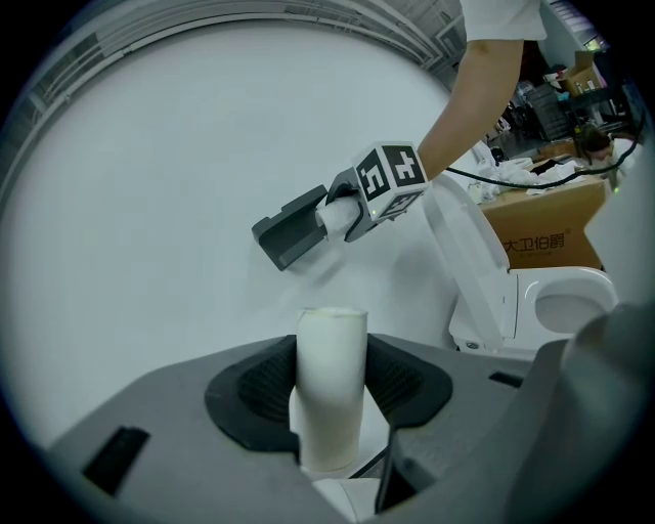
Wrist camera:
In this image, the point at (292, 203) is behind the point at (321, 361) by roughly 0.19 m.
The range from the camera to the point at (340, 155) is 0.43 m.
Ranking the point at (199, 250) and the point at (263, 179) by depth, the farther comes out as the point at (263, 179).
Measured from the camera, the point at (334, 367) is 0.08 m away.
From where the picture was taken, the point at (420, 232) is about 0.55 m away.
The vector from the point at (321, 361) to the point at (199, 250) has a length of 0.36 m.
